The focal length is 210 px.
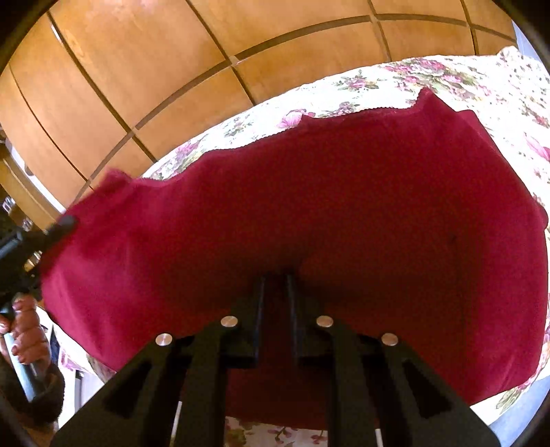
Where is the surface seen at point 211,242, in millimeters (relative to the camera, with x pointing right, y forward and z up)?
(-43, 140, -9)

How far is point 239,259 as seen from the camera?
132 millimetres

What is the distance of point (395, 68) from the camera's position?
11.32 inches

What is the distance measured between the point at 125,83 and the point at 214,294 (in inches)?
26.02

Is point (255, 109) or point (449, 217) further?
point (255, 109)

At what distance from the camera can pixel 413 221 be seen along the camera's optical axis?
105 mm

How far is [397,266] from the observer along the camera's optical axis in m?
0.10

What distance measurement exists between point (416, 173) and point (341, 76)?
35.4 cm

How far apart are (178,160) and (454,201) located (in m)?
0.48

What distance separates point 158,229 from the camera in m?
0.16

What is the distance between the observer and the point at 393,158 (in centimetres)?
12.4

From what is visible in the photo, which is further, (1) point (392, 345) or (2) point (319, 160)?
(2) point (319, 160)

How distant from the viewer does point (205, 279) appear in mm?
133

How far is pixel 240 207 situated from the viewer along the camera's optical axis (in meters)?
0.14

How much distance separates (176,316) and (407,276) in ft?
0.48

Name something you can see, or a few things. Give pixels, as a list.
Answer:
- floral bedspread (464, 79)

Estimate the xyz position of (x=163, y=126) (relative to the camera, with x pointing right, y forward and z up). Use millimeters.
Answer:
(-333, 516, 312)

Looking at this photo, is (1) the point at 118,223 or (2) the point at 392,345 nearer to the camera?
(2) the point at 392,345
